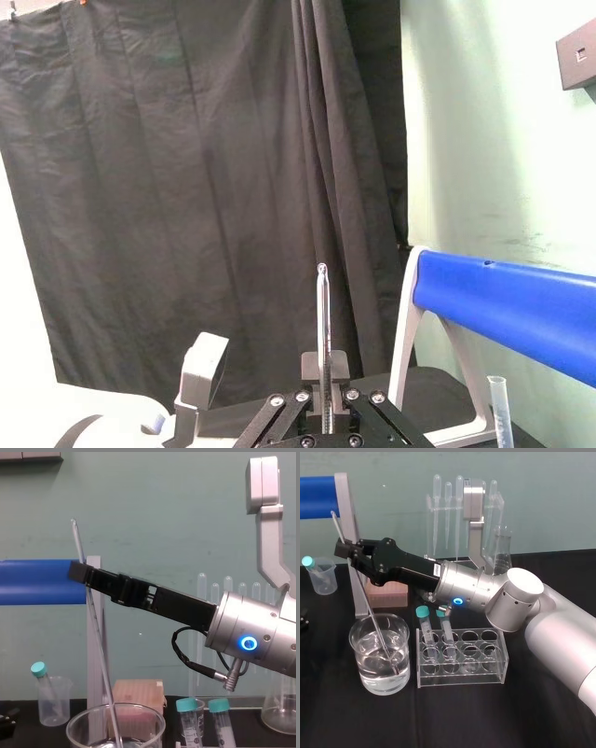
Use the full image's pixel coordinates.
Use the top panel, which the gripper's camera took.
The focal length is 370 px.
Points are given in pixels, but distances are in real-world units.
Question: Any idea how far the point at (265, 121) is from the point at (15, 330)?
Answer: Looks like 44.1 inches.

Question: Work out how far the point at (59, 280) is from the point at (226, 423).
Answer: Looks like 36.5 inches.

Question: Can you tell how far the point at (469, 82) is from the camera?
Answer: Looks like 35.8 inches.

Question: If I'm looking through this camera, how far away is the point at (265, 121)?
Answer: 45.3 inches, roughly.

